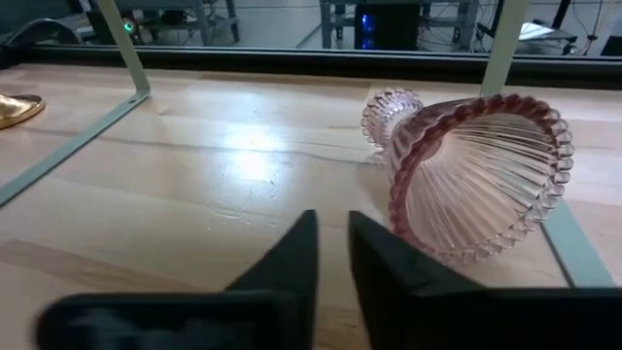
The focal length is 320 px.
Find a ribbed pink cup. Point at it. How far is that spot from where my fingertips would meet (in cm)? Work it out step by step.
Where the fingertips would meet: pixel (340, 226), depth: about 10.9 cm
Ribbed pink cup: pixel (478, 152), depth: about 13.5 cm
Ahead = object depth - fingertip depth = 13.5 - 10.9 = 2.6 cm
Right of the fingertips: about 6.2 cm
Down from the fingertips: about -2.7 cm
Straight-line distance = sqrt(ahead^2 + right^2 + down^2) = sqrt(2.6^2 + 6.2^2 + (-2.7)^2) = 7.2 cm
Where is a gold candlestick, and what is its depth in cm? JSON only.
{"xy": [20, 107], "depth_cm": 27.3}
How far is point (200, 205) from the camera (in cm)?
16.8
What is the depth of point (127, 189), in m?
0.18
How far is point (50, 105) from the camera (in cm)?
29.1
